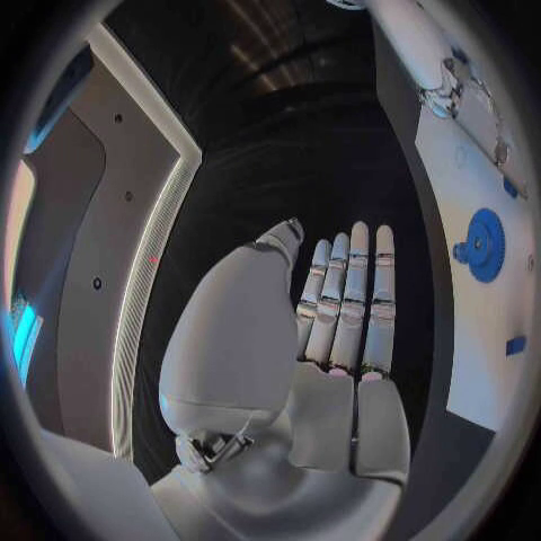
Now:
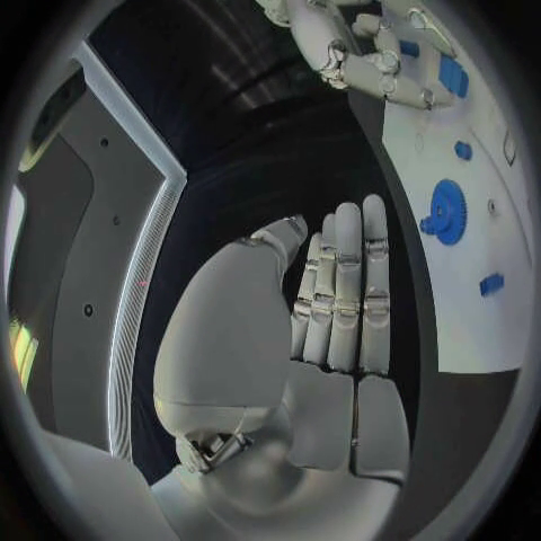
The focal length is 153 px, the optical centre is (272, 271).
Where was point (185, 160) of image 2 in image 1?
[201, 139]
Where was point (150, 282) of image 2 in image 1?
[160, 258]
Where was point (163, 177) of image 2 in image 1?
[178, 155]
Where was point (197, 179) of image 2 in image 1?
[213, 159]
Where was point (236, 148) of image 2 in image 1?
[254, 130]
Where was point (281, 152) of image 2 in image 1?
[301, 139]
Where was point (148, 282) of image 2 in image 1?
[158, 258]
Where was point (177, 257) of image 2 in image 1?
[188, 237]
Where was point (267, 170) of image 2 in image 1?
[286, 156]
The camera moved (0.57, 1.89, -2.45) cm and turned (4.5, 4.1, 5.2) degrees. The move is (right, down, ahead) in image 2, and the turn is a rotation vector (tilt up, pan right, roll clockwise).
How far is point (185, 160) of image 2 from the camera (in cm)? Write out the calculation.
Same point in image 1: (201, 139)
Lens distortion: too large to triangulate
Depth: about 129.4 cm
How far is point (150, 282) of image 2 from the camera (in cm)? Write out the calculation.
Same point in image 1: (160, 258)
Lens distortion: too large to triangulate
Depth: about 106.5 cm
